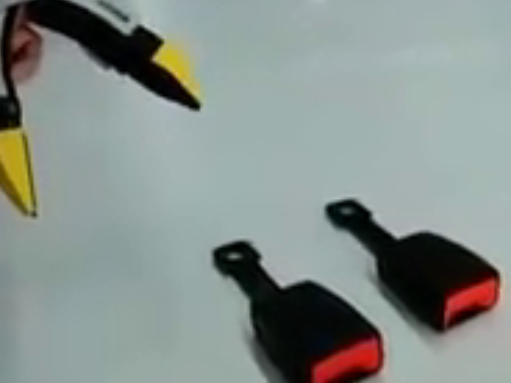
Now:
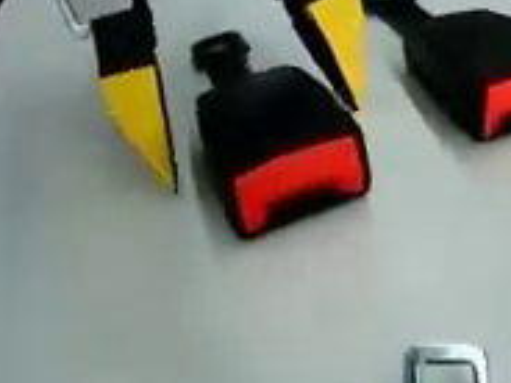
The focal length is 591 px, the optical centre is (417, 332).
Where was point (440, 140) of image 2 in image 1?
[411, 328]
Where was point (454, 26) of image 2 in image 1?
[411, 247]
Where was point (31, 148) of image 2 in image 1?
[97, 325]
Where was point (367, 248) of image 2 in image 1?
out of view
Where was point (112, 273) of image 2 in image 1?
out of view
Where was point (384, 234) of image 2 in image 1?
out of view
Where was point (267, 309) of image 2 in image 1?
out of view
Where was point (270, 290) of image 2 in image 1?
out of view
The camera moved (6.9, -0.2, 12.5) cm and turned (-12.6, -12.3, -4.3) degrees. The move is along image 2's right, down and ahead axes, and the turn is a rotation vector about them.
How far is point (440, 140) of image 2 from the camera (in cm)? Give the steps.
Match in image 1: (411, 328)
Lens distortion: too large to triangulate
Estimated depth ≈ 23.0 cm
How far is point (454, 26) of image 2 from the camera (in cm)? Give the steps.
Match in image 1: (411, 247)
Lens distortion: too large to triangulate
Estimated depth ≈ 22.9 cm
